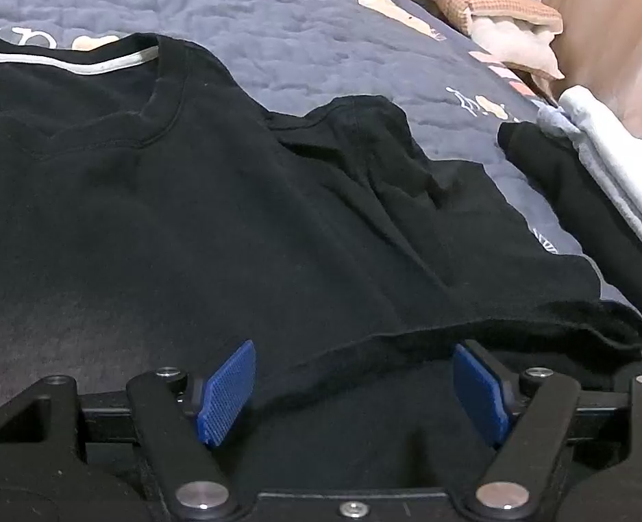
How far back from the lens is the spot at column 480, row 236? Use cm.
about 37.3 centimeters

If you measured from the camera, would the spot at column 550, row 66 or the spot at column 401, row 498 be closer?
the spot at column 401, row 498

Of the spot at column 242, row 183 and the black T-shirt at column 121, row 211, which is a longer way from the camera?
the spot at column 242, row 183

